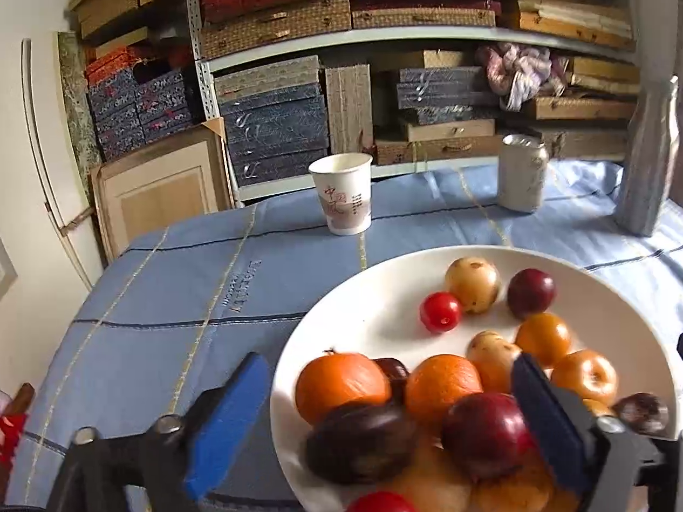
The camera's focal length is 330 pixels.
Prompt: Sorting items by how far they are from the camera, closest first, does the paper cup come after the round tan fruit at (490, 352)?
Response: yes

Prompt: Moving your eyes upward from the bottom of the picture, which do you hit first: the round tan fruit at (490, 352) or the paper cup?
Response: the round tan fruit

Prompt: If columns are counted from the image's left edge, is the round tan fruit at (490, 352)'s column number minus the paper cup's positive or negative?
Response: positive

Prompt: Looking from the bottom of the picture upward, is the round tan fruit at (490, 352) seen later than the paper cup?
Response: no

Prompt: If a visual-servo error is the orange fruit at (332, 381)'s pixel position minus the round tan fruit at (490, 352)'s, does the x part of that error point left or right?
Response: left

